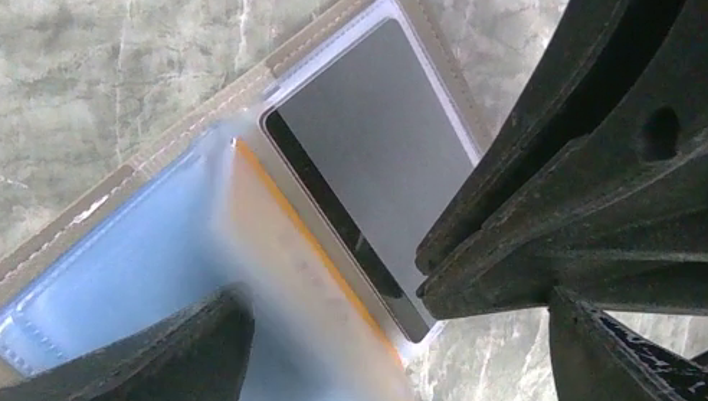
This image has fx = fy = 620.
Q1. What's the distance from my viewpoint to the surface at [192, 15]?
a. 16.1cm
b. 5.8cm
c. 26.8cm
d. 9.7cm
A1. a. 16.1cm

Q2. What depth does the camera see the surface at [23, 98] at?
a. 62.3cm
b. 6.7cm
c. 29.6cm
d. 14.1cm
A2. d. 14.1cm

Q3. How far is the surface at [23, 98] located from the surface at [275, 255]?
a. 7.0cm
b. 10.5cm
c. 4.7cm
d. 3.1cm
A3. a. 7.0cm

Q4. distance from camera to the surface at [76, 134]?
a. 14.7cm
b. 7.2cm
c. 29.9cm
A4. a. 14.7cm

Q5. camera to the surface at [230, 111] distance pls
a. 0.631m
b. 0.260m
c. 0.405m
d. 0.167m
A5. d. 0.167m

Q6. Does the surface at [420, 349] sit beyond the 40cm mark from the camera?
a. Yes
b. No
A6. b. No

